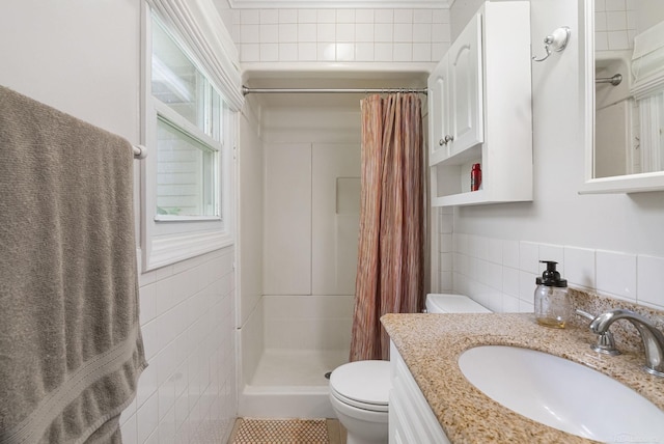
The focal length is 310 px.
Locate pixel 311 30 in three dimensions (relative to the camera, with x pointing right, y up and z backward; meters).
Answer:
(-0.12, 1.11, -1.76)

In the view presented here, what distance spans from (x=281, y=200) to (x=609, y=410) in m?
2.23

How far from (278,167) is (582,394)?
2262mm

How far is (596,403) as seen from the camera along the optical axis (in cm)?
61

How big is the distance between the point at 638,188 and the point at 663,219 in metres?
0.11

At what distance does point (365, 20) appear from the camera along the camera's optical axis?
5.79ft

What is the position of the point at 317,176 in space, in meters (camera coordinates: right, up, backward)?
(-0.12, 0.37, -2.52)

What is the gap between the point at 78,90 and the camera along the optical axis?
624 millimetres

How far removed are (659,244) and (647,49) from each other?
0.43 meters

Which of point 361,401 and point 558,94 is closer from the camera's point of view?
point 558,94

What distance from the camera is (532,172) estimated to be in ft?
3.57

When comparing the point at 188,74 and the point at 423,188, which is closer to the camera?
the point at 188,74

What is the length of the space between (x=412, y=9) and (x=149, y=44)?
153 centimetres

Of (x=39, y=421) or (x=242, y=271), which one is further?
(x=242, y=271)

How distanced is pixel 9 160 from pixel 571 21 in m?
1.35

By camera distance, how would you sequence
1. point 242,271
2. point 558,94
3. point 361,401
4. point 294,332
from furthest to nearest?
point 294,332
point 242,271
point 361,401
point 558,94

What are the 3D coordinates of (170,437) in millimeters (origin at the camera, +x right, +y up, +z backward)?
(-515, -688, -976)

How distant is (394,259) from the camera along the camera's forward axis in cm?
174

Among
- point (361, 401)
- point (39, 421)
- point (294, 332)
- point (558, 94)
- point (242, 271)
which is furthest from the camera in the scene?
point (294, 332)

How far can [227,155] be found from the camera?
5.42 feet

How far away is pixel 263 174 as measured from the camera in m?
2.47

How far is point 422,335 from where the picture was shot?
79 centimetres

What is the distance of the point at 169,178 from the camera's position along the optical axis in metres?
1.13
